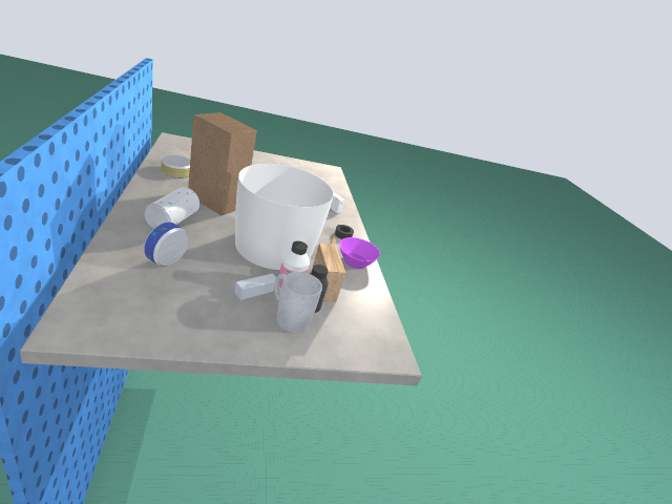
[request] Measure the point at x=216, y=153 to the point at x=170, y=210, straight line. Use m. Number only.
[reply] 0.18
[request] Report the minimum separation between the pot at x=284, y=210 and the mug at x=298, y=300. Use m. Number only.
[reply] 0.10
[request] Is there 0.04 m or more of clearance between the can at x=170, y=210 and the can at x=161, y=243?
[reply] yep
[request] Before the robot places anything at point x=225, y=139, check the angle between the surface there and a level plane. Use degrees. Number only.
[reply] 90
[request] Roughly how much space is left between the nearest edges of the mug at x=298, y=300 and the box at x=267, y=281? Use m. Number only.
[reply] 0.03
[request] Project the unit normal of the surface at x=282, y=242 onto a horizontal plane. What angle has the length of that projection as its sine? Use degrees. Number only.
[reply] 85
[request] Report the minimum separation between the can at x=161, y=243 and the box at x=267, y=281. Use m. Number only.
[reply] 0.14
